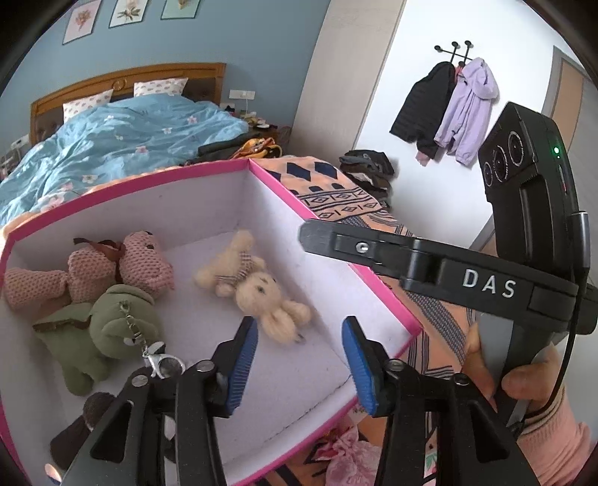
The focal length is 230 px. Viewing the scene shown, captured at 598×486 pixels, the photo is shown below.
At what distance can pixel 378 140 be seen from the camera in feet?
4.779

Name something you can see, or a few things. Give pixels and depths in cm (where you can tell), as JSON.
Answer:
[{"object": "pink knitted bear", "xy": [123, 265], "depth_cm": 16.1}, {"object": "pink-rimmed box", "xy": [311, 268], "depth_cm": 21.1}, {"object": "green plush", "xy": [105, 329]}, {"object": "cream plush rabbit", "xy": [258, 292], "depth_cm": 20.6}]

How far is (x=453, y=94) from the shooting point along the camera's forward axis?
822mm

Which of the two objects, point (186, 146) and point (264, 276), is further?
point (186, 146)

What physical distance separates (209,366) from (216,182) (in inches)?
8.13

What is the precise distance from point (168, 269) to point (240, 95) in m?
2.110

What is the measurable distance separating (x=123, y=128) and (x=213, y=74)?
0.997m

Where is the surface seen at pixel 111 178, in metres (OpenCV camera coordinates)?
(-0.556, -0.250, 0.474)

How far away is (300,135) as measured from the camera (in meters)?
2.060

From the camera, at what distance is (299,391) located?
186mm

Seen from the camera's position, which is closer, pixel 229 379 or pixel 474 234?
pixel 229 379

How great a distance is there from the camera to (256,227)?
0.869 feet

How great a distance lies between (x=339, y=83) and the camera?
4.883ft

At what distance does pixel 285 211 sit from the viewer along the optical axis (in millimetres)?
215

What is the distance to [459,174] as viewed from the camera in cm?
107.3

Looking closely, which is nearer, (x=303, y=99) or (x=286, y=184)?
(x=286, y=184)

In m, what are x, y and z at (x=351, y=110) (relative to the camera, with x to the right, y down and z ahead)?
(0.404, -1.222, 1.521)

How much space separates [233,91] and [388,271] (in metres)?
2.188
